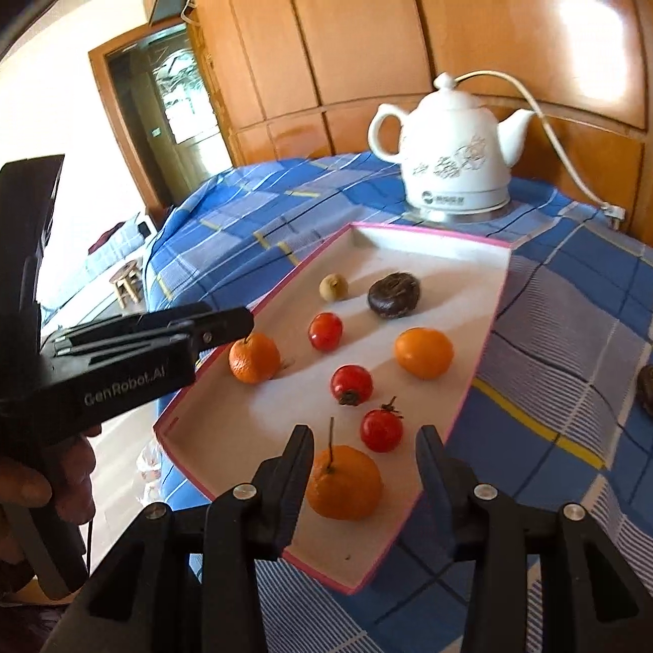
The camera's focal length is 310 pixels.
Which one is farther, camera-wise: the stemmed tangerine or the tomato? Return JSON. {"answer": "tomato"}
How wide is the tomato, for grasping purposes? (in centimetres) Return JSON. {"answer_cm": 2.7}
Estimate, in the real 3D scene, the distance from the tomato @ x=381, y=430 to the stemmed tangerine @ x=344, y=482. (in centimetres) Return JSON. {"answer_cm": 3.9}
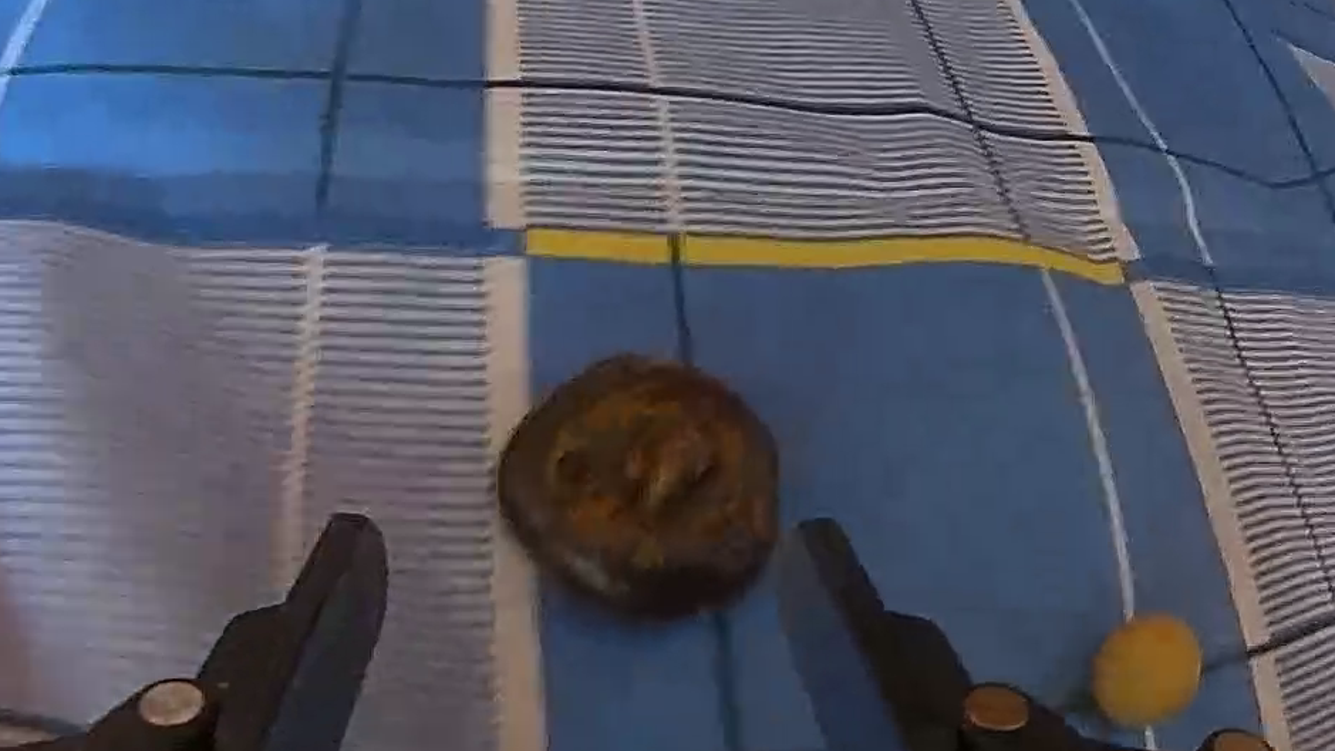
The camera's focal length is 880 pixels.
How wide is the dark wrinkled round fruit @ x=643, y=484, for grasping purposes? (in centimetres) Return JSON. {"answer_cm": 4.7}
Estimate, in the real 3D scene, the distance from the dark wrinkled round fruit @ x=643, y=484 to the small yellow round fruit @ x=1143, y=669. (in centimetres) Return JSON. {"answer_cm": 10.9}
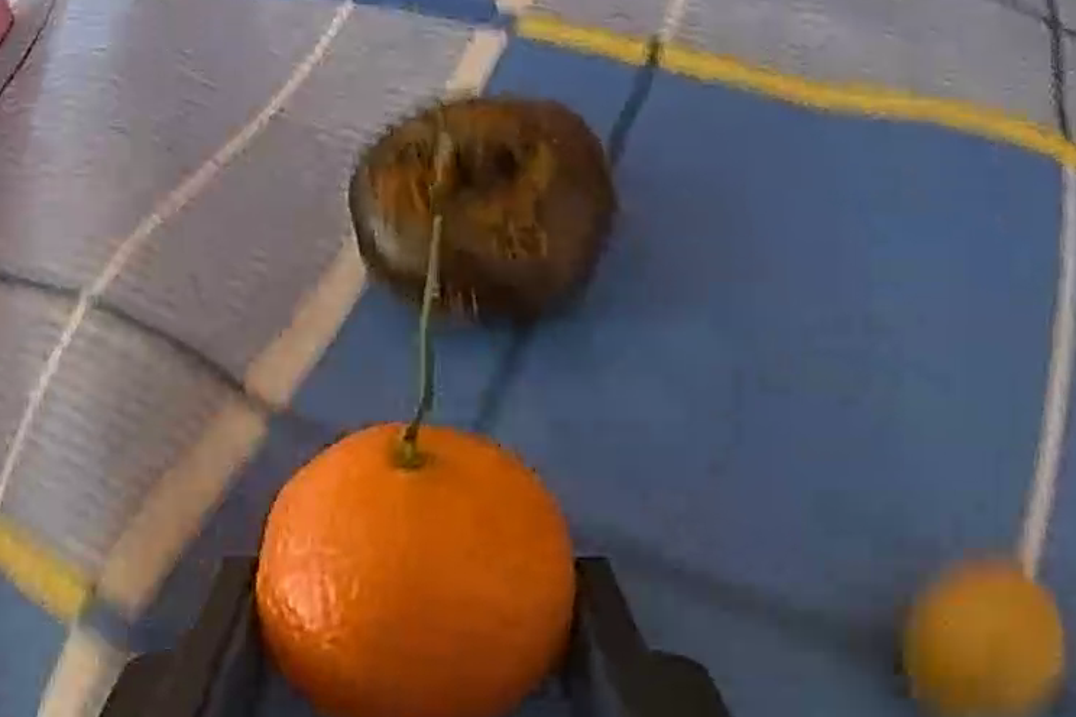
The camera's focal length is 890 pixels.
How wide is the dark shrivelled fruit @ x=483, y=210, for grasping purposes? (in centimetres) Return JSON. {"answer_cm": 4.7}
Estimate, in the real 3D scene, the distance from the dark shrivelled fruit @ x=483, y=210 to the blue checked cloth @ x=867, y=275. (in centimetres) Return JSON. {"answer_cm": 7.1}
